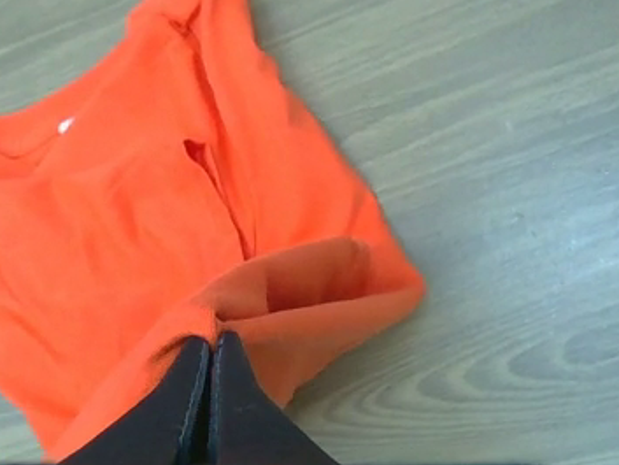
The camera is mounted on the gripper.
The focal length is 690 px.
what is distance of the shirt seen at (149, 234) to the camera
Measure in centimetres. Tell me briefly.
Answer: 35.9 cm, roughly.
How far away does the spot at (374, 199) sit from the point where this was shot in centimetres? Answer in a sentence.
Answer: Its depth is about 33.9 cm.
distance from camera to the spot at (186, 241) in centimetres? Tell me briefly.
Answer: 35.3 cm or so.
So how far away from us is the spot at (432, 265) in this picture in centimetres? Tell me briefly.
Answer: Roughly 33.2 cm.
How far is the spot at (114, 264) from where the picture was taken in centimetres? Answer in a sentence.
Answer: The depth is 36.0 cm.
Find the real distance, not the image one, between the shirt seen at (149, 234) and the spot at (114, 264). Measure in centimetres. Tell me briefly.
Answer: About 2.5 cm.
